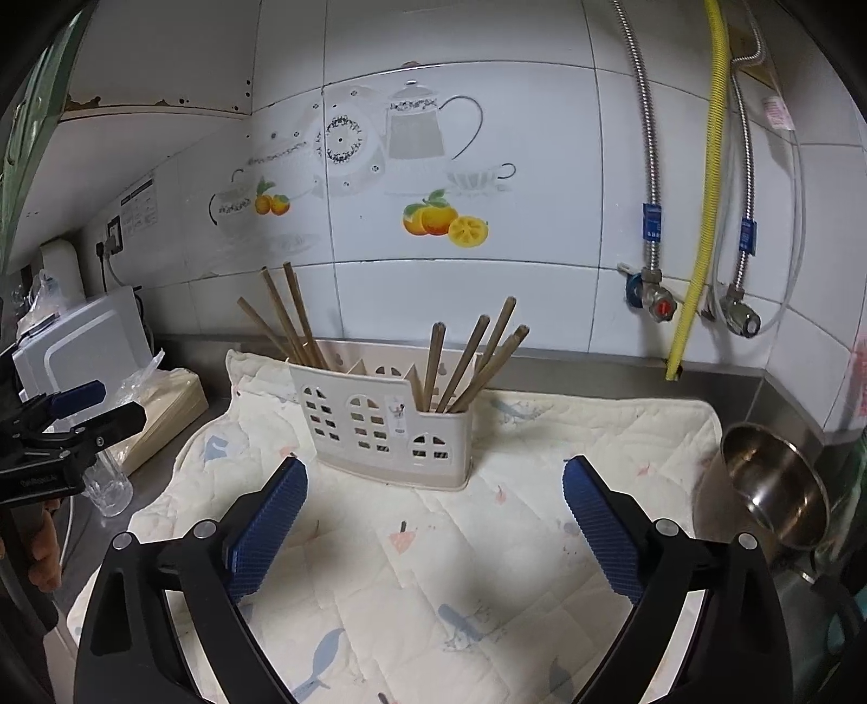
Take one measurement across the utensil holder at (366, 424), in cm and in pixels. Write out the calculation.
True size: about 15.3 cm
Edge pixels: (374, 478), (385, 344)
Apparent size = sqrt((385 - 374)^2 + (478 - 344)^2) = 134 px
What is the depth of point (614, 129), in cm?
25.7
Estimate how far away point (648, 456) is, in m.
0.354
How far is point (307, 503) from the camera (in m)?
0.332
